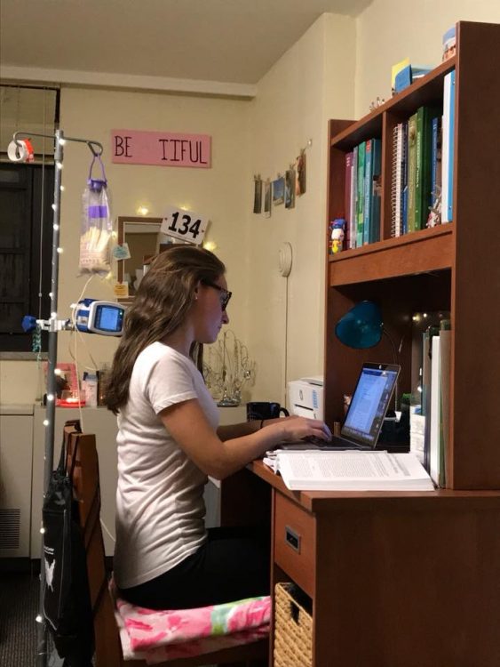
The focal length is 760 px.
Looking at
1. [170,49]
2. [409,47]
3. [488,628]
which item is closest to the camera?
[488,628]

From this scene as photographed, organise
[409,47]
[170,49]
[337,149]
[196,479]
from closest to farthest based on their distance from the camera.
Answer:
[196,479]
[337,149]
[409,47]
[170,49]

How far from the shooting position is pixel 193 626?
62.9 inches

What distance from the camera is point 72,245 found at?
13.1 ft

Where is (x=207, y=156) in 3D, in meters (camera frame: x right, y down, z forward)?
(-0.23, -0.96, 4.11)

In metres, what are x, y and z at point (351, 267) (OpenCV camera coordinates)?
(0.26, -0.17, 1.97)

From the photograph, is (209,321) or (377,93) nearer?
(209,321)

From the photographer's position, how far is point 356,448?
5.62 ft

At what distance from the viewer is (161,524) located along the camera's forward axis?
1688 mm

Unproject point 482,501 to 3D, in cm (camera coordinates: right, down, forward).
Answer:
(42, 30, 138)

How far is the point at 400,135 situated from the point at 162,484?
97 centimetres

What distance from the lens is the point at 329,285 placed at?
2105 millimetres

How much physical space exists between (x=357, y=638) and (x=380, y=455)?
368 mm

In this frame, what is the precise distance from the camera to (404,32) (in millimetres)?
2729

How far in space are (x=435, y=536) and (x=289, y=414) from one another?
4.18 feet

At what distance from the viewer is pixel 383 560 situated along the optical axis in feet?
4.50

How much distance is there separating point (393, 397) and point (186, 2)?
190 cm

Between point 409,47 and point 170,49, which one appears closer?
point 409,47

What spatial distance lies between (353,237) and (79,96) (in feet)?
8.12

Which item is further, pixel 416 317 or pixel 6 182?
pixel 6 182

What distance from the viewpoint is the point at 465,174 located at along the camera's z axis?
1.43 metres

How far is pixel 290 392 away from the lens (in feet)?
8.83

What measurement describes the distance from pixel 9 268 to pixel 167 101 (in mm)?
1224
